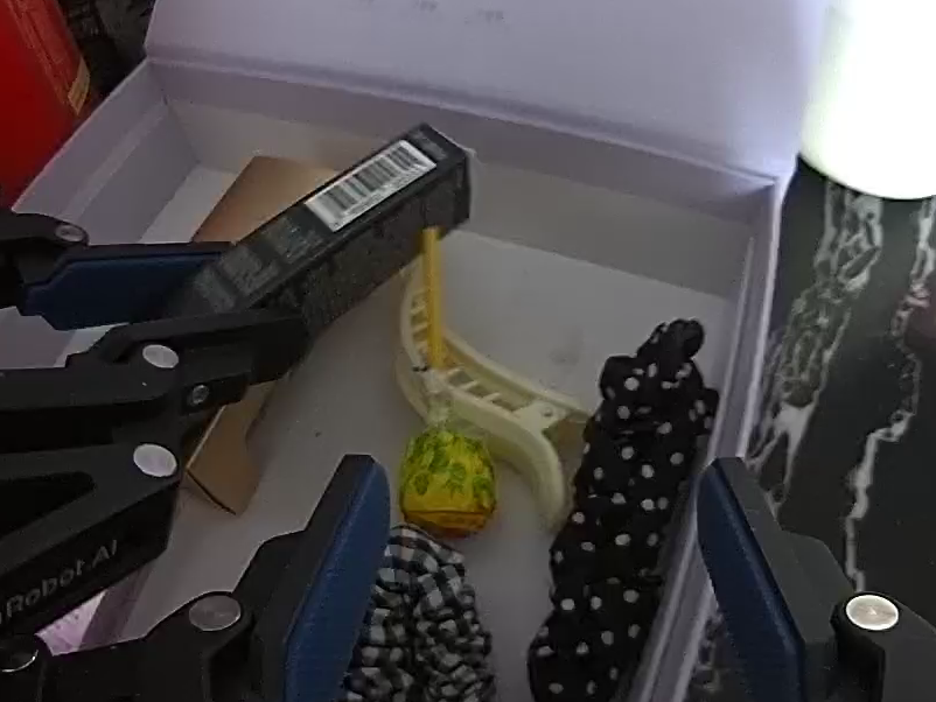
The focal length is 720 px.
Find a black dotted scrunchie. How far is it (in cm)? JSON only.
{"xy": [651, 420], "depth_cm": 16.6}
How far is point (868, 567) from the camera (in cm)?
17.6
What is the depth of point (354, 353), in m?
0.214
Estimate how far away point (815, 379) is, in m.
0.213
